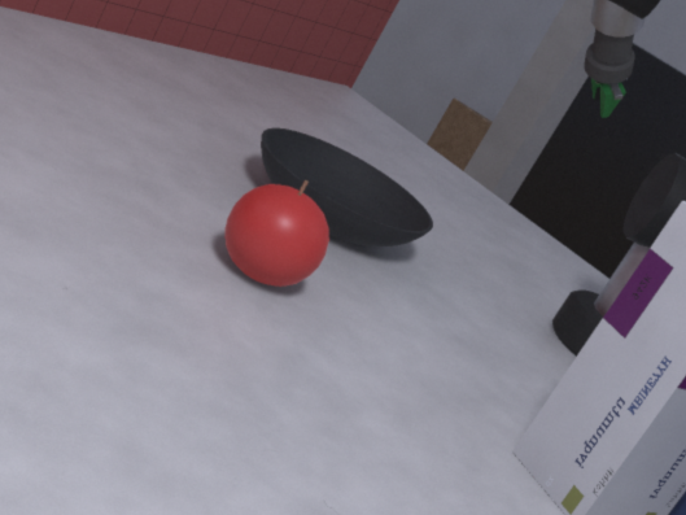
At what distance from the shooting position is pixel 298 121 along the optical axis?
3.766 feet

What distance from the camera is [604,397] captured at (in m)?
0.661

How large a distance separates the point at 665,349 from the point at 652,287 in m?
0.037

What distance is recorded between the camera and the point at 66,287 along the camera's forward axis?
605 mm

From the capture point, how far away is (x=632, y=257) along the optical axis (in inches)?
36.75

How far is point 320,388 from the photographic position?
65.2 centimetres

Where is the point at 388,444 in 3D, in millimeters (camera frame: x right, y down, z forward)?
(25, 102, 633)

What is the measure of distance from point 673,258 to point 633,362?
0.062 meters

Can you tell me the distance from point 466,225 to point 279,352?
489 millimetres

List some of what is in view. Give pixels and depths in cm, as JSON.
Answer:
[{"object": "bowl", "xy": [345, 188], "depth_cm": 97.3}]

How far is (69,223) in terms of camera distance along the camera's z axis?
0.675 m

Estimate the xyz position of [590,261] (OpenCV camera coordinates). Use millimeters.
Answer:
(556, 9, 2603)

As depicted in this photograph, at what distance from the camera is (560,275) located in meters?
1.134

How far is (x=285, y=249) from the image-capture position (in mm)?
708

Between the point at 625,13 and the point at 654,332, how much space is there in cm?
69.4
